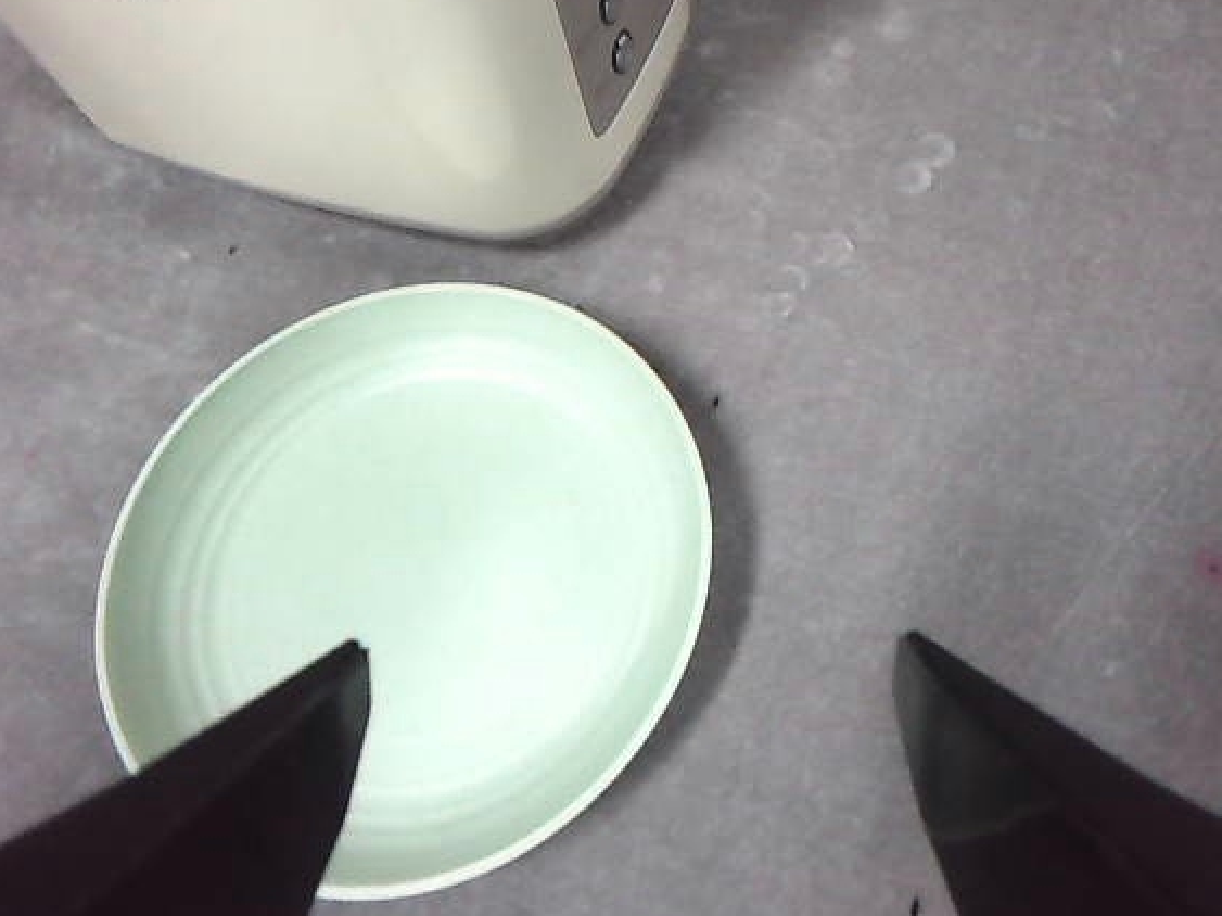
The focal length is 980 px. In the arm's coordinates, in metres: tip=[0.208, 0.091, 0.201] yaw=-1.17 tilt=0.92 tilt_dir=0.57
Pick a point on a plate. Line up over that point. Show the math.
Plate: pixel (448, 478)
Where the gripper would land: (767, 855)
Error right in the image: about -0.102 m
Error up in the image: about 0.121 m
Image right, in the arm's axes = (cos(yaw), sin(yaw)) = (cos(-1.17), sin(-1.17)) = (0.390, -0.921)
Image up, in the arm's axes = (-sin(yaw), cos(yaw)) = (0.921, 0.390)
Move = error right * image right + error up * image up = -0.102 * (0.390, -0.921) + 0.121 * (0.921, 0.390) = (0.072, 0.141) m
Target = tip + move = (0.208, 0.091) + (0.072, 0.141) = (0.280, 0.232) m
Length of the move = sqrt(0.072^2 + 0.141^2) = 0.158 m
Already lined up (within 0.02 m)? 0.158 >= 0.02, so no
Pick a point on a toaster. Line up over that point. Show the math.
Toaster: pixel (437, 72)
Where the gripper would land: (767, 855)
Error right in the image: about -0.074 m
Error up in the image: about 0.202 m
Image right, in the arm's axes = (cos(yaw), sin(yaw)) = (cos(-1.17), sin(-1.17)) = (0.390, -0.921)
Image up, in the arm's axes = (-sin(yaw), cos(yaw)) = (0.921, 0.390)
Move = error right * image right + error up * image up = -0.074 * (0.390, -0.921) + 0.202 * (0.921, 0.390) = (0.157, 0.147) m
Target = tip + move = (0.208, 0.091) + (0.157, 0.147) = (0.365, 0.238) m
Length of the move = sqrt(0.157^2 + 0.147^2) = 0.215 m
Already lined up (within 0.02 m)? 0.215 >= 0.02, so no
